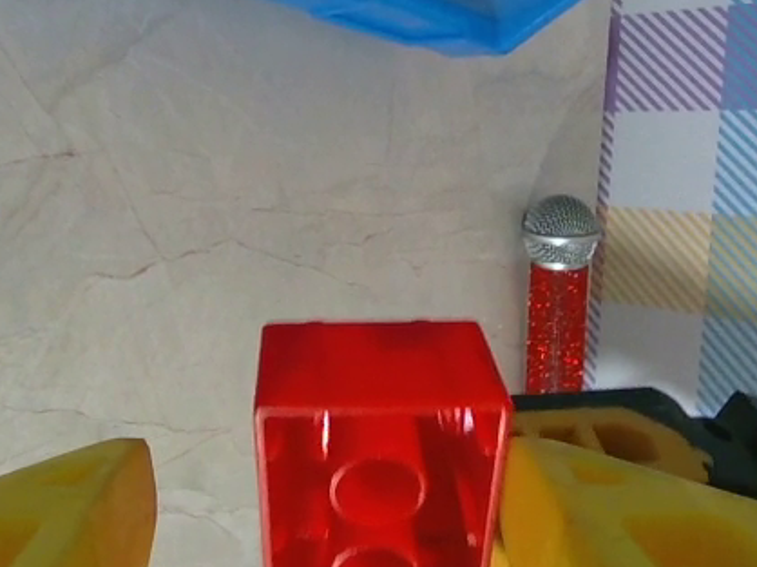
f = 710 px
How far should you strafe to line up with the glittery red stick at <558, 297>? Tell me briefly.
Answer: About 16 cm to the right, I think.
By how much should the gripper move forward to bring its tips level with the glittery red stick at <558, 297>? Tell me briefly.
Answer: 34 cm ahead.
